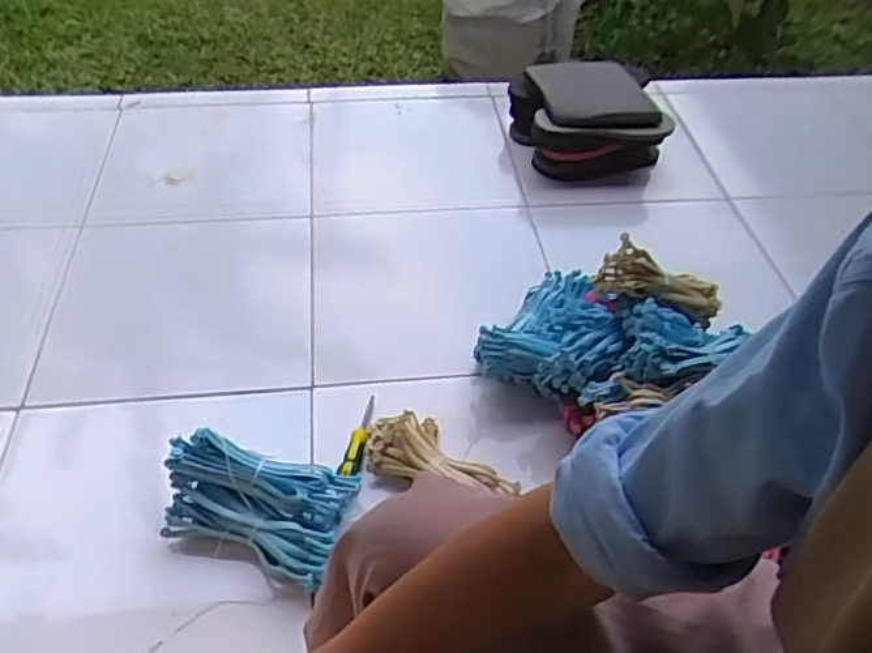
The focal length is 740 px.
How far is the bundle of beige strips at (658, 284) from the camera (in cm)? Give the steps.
Edges: (604, 256), (713, 318)
True size ≈ 16.8 cm
Size in pixels = √((713 − 604)² + (318 − 256)²) = 125 px
Distance = focal length × true size ÷ size in pixels = 740 × 16.8 ÷ 125 = 99.5 cm
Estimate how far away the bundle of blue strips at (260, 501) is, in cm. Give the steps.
Edges: (164, 460), (342, 530)
True size ≈ 22.4 cm
Size in pixels = √((342 − 164)² + (530 − 460)²) = 191 px
Distance = focal length × true size ÷ size in pixels = 740 × 22.4 ÷ 191 = 86.8 cm
